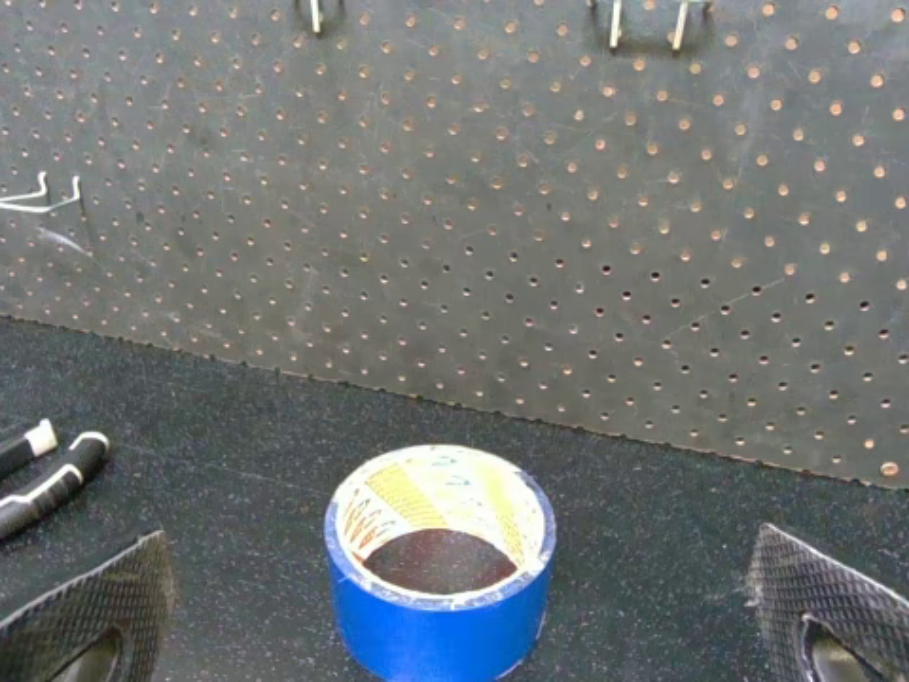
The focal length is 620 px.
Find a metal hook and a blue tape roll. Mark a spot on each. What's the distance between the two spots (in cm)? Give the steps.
Metal hook: at (4, 201), depth: about 43.2 cm
Blue tape roll: at (455, 637), depth: about 22.4 cm
Gap across the image: about 38.0 cm
Depth gap = 43.2 - 22.4 = 20.8 cm
Total distance = sqrt(gap across the image^2 + depth gap^2) = sqrt(38.0^2 + 20.8^2) = 43.3 cm
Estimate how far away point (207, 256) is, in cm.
40.6
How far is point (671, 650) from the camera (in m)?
0.257
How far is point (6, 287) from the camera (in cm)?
46.7
